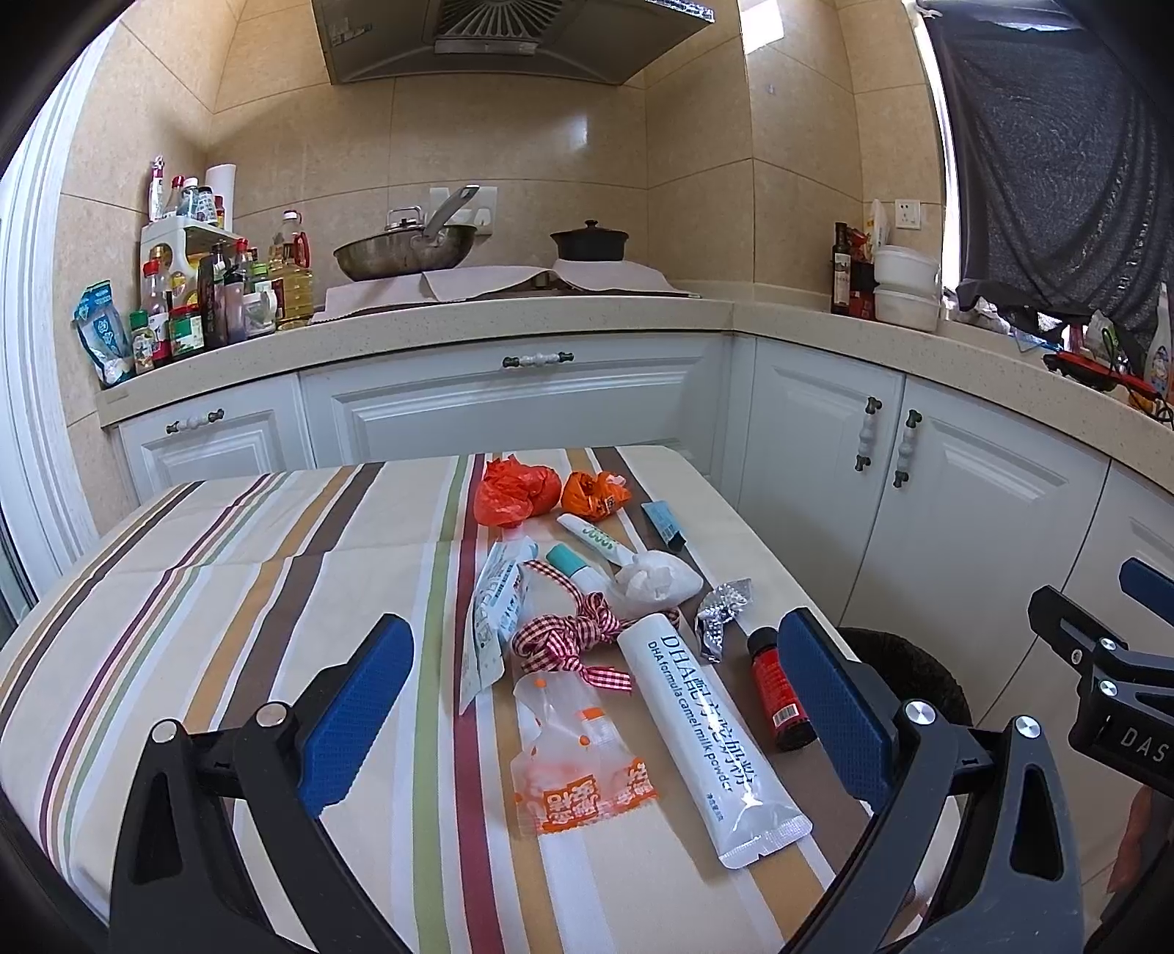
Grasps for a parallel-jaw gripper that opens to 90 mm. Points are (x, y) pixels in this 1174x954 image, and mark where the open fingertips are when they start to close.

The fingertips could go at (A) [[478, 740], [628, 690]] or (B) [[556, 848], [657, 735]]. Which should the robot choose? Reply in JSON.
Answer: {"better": "A", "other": "slips"}

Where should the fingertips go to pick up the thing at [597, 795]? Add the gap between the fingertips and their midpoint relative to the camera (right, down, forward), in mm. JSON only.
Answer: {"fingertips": [[495, 718], [654, 782]], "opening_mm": 74, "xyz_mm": [-10, 106, 163]}

